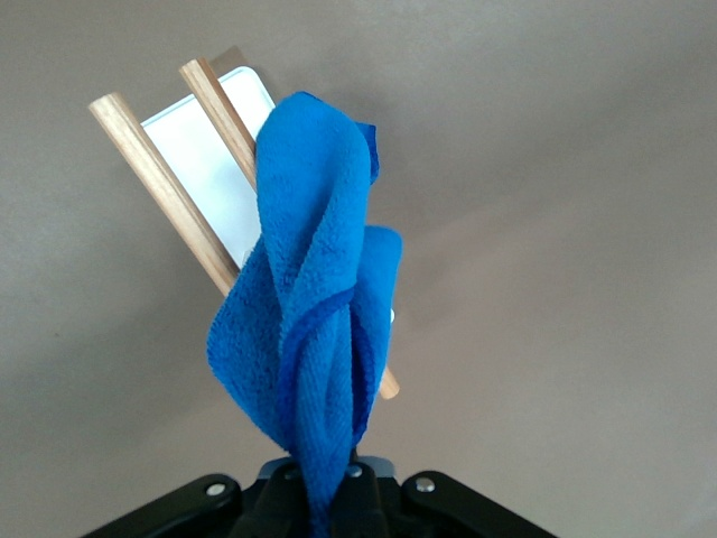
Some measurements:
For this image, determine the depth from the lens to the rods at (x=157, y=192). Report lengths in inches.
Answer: roughly 8.1 inches
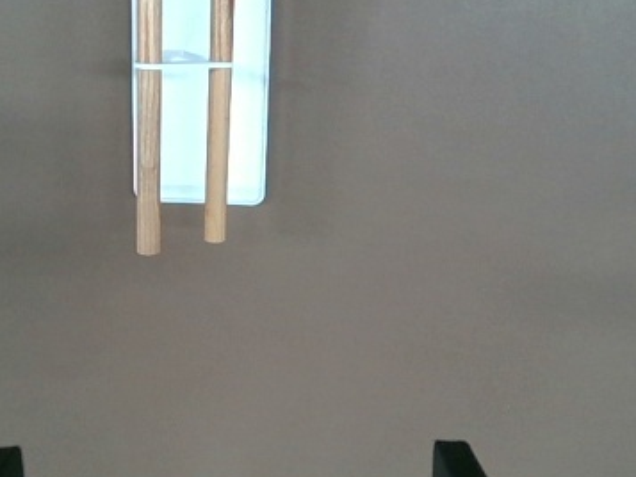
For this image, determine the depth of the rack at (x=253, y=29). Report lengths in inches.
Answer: roughly 20.2 inches
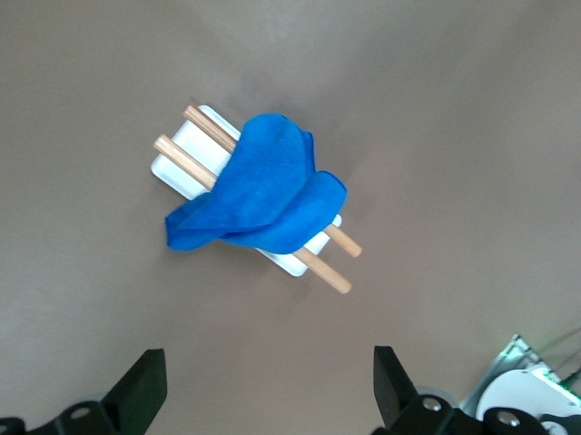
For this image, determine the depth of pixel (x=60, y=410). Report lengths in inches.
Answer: roughly 17.1 inches
